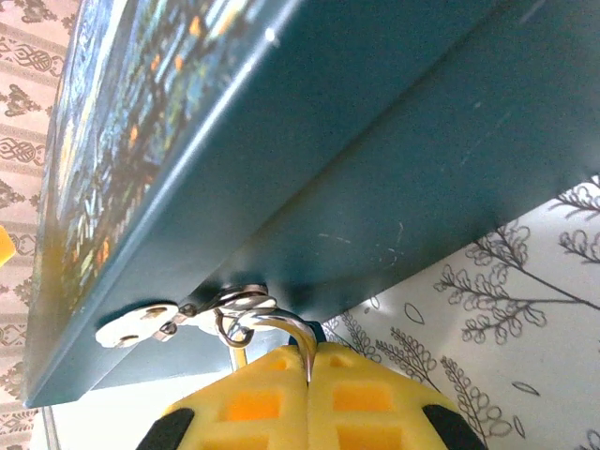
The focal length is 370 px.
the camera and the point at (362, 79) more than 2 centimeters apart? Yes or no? yes
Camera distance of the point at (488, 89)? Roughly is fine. Its depth is about 5 centimeters.
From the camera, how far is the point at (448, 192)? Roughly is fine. Roughly 7 centimeters.
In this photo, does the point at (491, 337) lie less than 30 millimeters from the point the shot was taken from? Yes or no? no
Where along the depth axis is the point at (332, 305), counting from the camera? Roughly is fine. 11 centimeters, roughly.
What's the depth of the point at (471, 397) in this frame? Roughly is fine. I'd say 8 centimeters.
